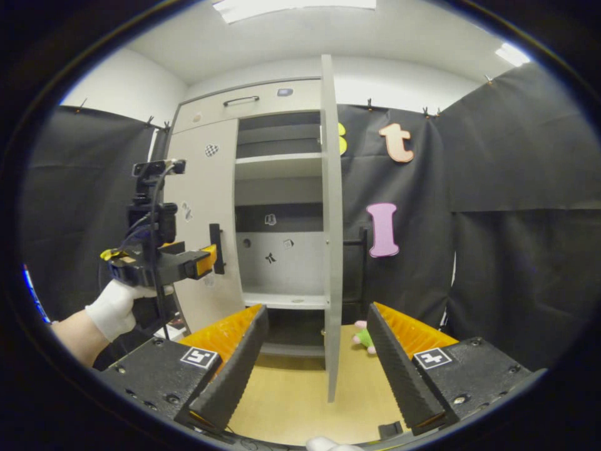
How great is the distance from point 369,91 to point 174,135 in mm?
1238

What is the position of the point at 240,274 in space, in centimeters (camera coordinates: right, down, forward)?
(-28.5, 25.7, 89.3)

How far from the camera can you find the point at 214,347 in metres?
0.082

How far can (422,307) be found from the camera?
1.007 metres

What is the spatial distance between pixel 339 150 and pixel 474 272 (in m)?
1.113

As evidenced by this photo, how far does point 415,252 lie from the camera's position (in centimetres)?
100.1

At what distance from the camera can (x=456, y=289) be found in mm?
899

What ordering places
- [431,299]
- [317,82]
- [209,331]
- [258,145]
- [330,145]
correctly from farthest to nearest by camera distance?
[431,299] > [258,145] > [317,82] > [330,145] > [209,331]

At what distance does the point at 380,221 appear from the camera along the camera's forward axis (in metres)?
0.996

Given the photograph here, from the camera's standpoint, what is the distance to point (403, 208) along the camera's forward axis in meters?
0.987

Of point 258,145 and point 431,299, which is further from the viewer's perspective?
point 431,299

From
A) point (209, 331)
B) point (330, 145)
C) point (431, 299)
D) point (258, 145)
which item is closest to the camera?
point (209, 331)

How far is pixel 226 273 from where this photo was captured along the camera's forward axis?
1.735 ft

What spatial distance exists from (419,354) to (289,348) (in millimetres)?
714

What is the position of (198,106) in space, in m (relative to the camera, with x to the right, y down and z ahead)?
(-0.368, -0.469, 0.516)

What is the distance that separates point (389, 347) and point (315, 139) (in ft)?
2.770

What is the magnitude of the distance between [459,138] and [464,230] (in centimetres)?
61.7

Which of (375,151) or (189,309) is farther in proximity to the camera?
(375,151)

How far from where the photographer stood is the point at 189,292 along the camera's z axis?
54.9 cm

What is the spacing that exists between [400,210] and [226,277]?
926 mm

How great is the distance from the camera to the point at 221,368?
0.064m

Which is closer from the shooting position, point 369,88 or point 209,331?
point 209,331

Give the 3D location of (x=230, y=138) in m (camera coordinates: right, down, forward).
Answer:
(-0.207, -0.282, 0.504)
